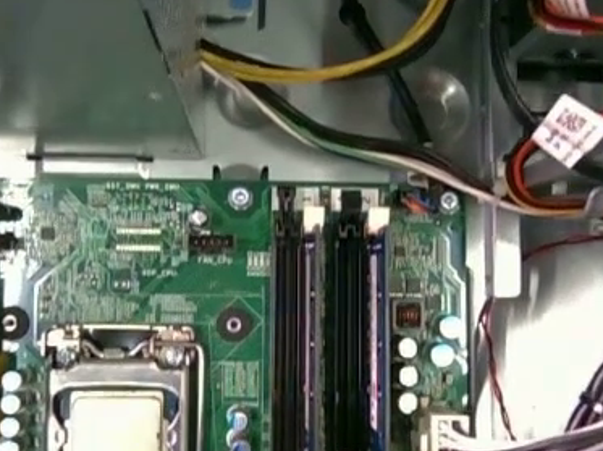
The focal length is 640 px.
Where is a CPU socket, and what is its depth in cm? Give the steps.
Pixel: (125, 382)
Edges: (47, 428), (201, 428)
Size in pixels = 201 - 47 = 154 px
Physical size ≈ 5.0 cm
Distance = focal length × physical size / size in pixels = 640 × 5.0 / 154 = 20.8 cm
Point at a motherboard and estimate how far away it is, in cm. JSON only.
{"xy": [34, 380], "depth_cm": 21.2}
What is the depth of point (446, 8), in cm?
17.4
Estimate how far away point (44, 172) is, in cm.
22.2
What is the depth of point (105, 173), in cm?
22.2
